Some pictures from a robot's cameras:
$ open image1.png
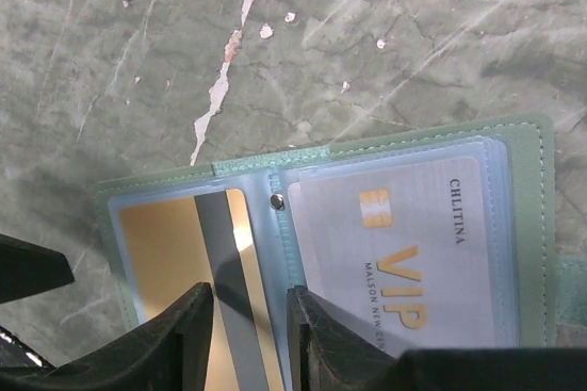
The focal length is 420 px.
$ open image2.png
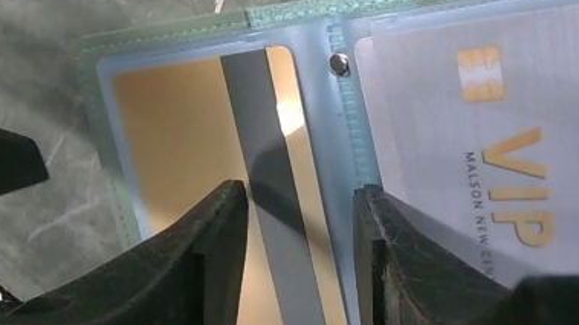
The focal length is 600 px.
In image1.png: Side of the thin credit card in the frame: right.
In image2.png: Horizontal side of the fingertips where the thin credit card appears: right
